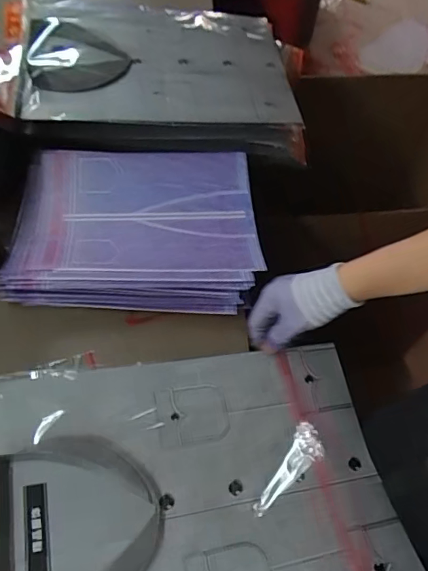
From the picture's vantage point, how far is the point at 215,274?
22.17 inches

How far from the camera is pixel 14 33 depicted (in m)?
0.752

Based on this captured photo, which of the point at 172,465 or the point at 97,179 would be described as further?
the point at 97,179

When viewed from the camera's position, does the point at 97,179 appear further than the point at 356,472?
Yes

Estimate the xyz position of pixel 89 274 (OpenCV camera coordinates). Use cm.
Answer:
(-14.2, -1.2, 53.8)

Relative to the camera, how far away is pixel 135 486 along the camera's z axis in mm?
437

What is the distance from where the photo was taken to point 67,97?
0.677m

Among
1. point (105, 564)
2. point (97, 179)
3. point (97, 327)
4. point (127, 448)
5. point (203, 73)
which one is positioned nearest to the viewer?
point (105, 564)

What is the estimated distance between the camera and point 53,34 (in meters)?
0.734

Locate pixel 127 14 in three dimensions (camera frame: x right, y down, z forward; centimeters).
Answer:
(-14.2, -44.2, 79.9)

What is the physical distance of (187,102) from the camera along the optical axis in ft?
2.246

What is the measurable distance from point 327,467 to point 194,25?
0.715 metres

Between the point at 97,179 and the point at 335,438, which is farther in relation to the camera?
the point at 97,179

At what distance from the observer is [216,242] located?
61.3 cm

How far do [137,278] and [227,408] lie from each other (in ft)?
0.588

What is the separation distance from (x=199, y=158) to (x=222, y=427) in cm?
37.5

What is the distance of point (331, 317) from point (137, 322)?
0.232 meters

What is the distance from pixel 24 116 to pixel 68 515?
19.56 inches

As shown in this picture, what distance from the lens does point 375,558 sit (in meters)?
0.441

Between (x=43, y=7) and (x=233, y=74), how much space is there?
338 millimetres

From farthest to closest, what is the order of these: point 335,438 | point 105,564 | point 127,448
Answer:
point 335,438
point 127,448
point 105,564

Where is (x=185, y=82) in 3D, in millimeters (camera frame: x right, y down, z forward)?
(-43, -299, 718)

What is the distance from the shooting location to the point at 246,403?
510 millimetres
